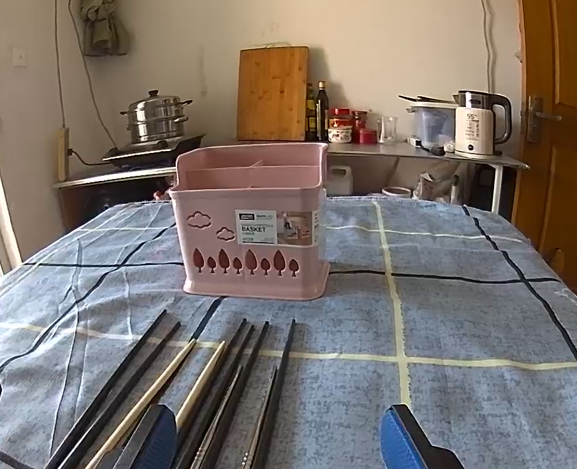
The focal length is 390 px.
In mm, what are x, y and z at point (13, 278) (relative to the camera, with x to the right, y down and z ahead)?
(-394, 43, 464)

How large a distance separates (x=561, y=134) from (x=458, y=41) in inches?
23.90

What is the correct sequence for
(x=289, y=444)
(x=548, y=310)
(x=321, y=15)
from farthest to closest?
(x=321, y=15) → (x=548, y=310) → (x=289, y=444)

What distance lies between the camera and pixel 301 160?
42.0 centimetres

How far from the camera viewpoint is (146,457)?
0.258 feet

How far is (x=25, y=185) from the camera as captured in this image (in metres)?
1.294

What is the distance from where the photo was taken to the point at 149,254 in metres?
0.498

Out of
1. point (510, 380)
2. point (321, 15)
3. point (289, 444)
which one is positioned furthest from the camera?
point (321, 15)

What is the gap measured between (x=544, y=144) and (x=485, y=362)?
1.360 metres

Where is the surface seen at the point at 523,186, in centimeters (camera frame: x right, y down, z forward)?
(89.3, -22.6, 131.0)

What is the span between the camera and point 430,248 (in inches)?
18.89

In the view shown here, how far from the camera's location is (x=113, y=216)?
0.712 m

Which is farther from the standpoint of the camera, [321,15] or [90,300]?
[321,15]

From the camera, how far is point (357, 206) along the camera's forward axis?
0.658 m

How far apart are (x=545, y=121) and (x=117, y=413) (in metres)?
1.570

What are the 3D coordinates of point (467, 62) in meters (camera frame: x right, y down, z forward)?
(0.785, -0.807, 1.510)

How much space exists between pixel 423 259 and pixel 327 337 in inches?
7.76

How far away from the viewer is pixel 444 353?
275 millimetres

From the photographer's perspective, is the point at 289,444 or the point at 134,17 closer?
the point at 289,444

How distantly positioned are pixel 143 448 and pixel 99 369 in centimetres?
23.1

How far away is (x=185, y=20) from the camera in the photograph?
64.55 inches

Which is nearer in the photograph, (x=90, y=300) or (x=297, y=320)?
(x=297, y=320)

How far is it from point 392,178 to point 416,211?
3.781 feet
